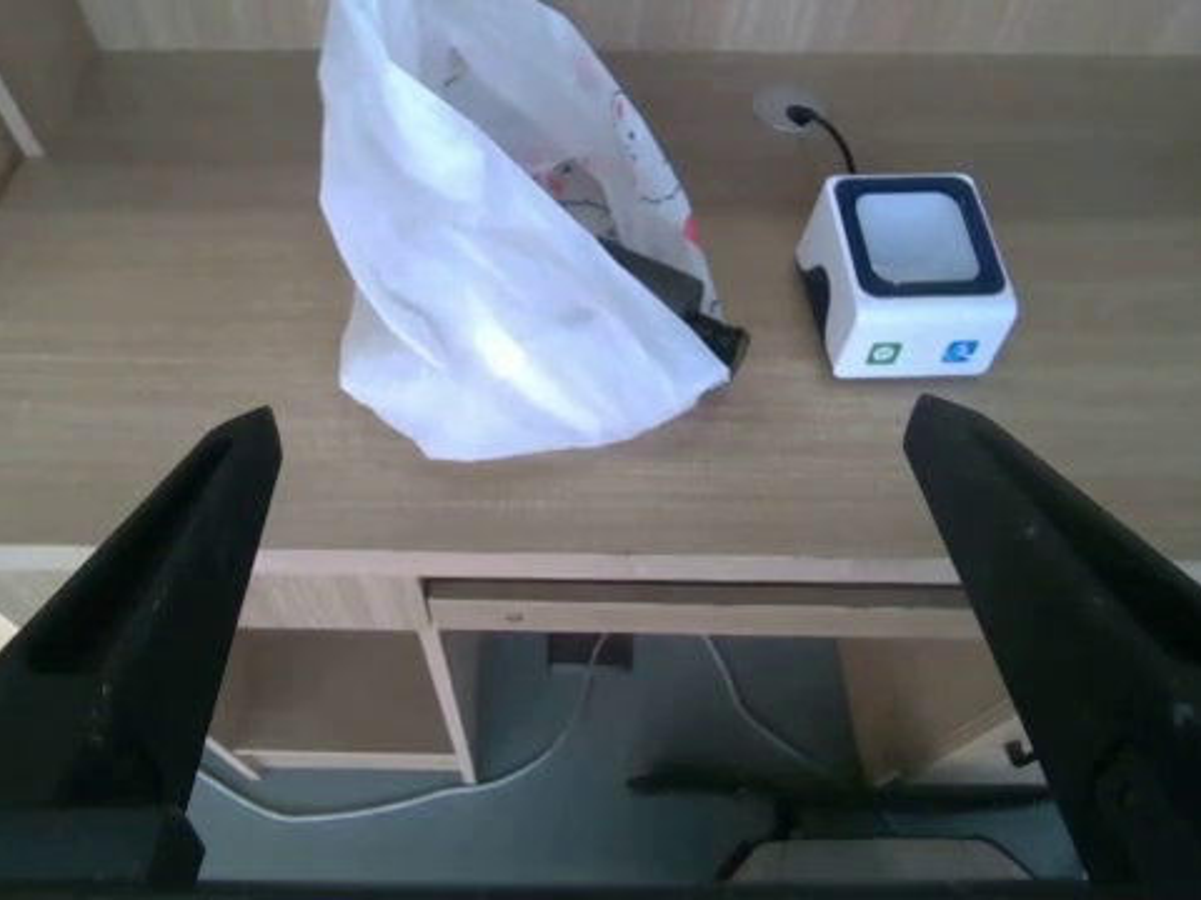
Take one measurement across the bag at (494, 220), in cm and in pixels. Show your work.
Real size ~ 20.6 cm
Endpoints: (337, 238), (685, 199)
Size in the image = sqrt((685 - 337)**2 + (238 - 199)**2) = 350 px
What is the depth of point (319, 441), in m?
0.467
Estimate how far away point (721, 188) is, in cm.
58.5
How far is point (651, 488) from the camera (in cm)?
45.3
